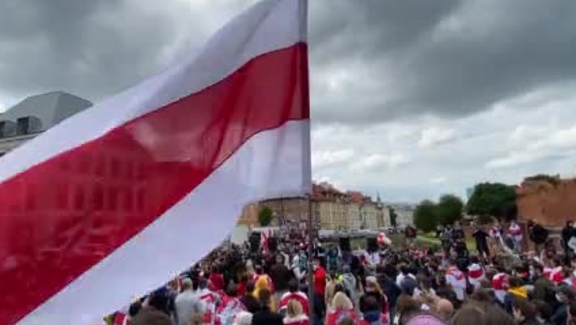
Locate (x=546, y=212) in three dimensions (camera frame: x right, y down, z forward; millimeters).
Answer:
(23495, 4552, 43453)

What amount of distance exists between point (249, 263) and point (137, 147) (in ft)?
40.2

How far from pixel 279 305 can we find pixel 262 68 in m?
5.26

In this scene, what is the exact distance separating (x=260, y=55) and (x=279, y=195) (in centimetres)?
118

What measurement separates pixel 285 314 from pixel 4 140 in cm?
4944

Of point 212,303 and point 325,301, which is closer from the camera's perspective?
point 212,303

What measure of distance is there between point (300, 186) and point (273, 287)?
24.5 ft

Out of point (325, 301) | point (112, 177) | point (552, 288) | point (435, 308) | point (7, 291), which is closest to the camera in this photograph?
point (7, 291)

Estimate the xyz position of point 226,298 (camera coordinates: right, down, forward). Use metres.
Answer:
(-1.15, 2.50, 8.38)

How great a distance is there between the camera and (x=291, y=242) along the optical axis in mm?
42891

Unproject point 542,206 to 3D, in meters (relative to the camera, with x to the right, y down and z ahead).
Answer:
(23.56, 4.01, 44.23)

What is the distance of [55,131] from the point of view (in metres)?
3.23

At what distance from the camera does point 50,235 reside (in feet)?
8.83

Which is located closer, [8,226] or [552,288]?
[8,226]

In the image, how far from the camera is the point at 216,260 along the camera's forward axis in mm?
20783

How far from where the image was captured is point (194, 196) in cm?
328

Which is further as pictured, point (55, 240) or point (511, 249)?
point (511, 249)

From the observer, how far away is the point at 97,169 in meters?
3.00

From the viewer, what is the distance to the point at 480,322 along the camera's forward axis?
7.83 ft

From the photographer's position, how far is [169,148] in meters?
3.34

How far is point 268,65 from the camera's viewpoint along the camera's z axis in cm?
377

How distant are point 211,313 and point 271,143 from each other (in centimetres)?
539

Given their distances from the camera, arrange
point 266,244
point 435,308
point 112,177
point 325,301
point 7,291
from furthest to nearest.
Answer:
1. point 266,244
2. point 325,301
3. point 435,308
4. point 112,177
5. point 7,291
